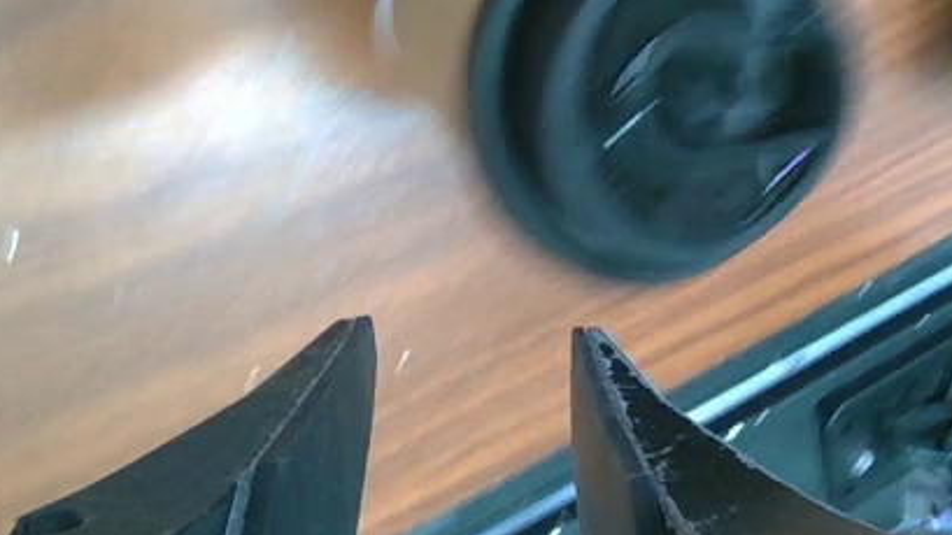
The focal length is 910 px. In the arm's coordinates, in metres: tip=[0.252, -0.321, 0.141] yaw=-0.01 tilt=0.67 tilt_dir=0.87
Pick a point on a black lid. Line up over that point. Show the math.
Black lid: pixel (657, 91)
Going straight down, the gripper lands at: (280, 139)
Offset right in the picture ≈ 0.050 m
Offset up in the picture ≈ 0.032 m
Picture right, in the arm's axes = (cos(yaw), sin(yaw)) = (cos(-0.01), sin(-0.01)) = (1.000, -0.010)
Picture up, in the arm's axes = (-sin(yaw), cos(yaw)) = (0.010, 1.000)
Move = offset right × picture right + offset up × picture up = 0.050 × (1.000, -0.010) + 0.032 × (0.010, 1.000) = (0.050, 0.032) m
Goal = tip + move = (0.252, -0.321) + (0.050, 0.032) = (0.302, -0.289) m
Length of the move = √(0.050² + 0.032²) = 0.059 m
Already lined up (within 0.02 m)? 0.059 ≥ 0.02, so no
